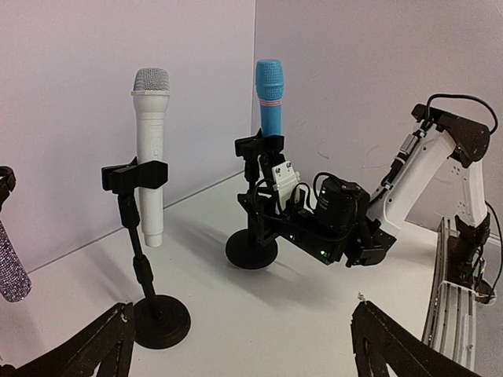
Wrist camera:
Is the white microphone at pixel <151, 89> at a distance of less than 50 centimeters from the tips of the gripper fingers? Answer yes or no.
yes
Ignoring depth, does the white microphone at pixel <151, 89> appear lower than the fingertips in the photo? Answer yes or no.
no
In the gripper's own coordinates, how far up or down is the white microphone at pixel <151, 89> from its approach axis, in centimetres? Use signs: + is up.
6.5
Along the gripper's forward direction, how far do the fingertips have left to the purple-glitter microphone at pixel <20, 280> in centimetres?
6.3
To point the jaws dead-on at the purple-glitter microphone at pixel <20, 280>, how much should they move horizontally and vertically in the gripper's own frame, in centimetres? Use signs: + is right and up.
-21.6, -7.5
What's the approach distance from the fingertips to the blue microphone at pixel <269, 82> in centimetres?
34.8
